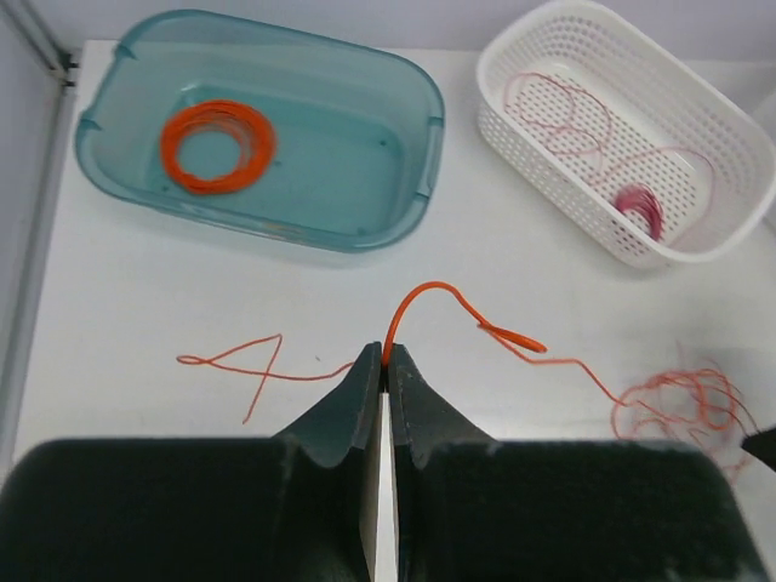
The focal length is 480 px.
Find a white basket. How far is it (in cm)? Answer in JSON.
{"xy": [667, 133], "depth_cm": 63.6}
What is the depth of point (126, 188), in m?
0.46
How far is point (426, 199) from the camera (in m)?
0.49
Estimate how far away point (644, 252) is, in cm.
52.3
